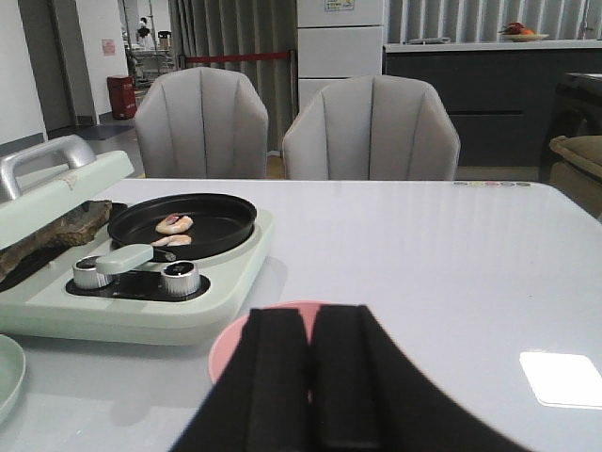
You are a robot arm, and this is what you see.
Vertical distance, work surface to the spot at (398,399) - 8 in
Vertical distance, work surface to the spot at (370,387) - 8 in
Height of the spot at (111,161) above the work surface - 5 in
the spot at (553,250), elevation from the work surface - 0 in
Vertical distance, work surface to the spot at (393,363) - 8 in
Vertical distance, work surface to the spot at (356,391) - 8 in
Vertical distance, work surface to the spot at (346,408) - 8 in
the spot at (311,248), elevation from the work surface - 0 in
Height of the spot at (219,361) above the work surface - 2 in
